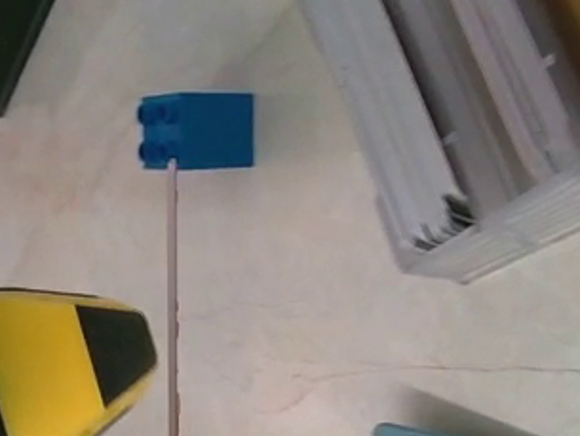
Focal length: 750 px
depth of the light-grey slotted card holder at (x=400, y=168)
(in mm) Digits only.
204
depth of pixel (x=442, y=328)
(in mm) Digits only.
268
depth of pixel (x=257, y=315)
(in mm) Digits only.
342
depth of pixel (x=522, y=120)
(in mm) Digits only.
176
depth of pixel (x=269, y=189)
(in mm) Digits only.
330
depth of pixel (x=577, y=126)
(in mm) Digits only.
162
